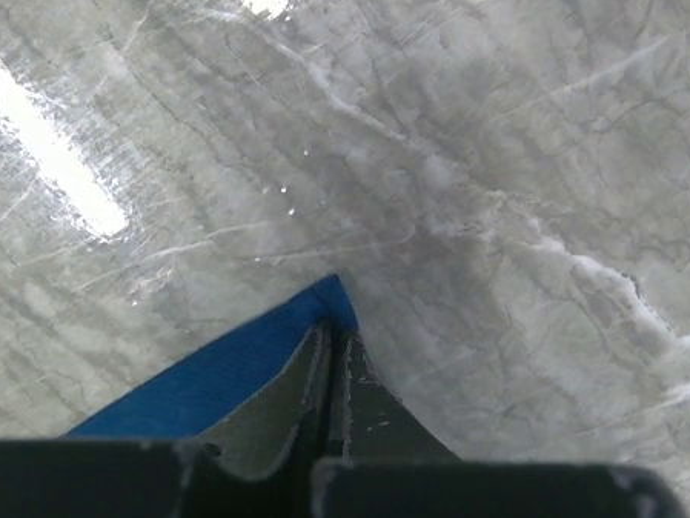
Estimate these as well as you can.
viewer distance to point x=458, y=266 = 15 cm
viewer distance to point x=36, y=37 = 13 cm
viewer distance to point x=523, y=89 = 14 cm
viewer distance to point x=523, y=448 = 17 cm
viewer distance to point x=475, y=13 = 13 cm
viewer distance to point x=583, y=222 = 15 cm
